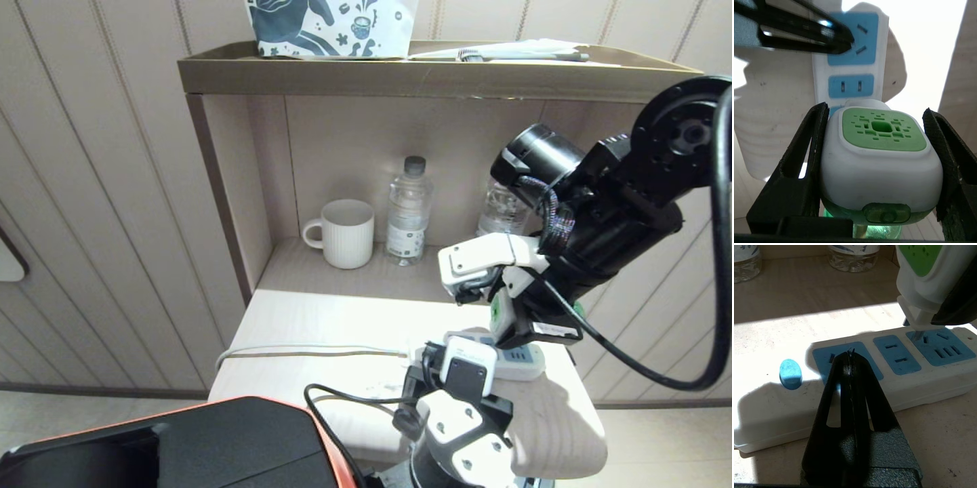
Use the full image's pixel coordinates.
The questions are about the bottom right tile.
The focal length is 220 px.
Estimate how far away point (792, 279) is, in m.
0.235
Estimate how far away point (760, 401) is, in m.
0.103
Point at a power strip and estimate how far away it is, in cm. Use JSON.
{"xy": [807, 400], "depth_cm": 10.6}
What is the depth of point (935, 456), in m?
0.119
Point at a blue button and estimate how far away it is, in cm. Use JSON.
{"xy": [789, 368], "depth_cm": 11.2}
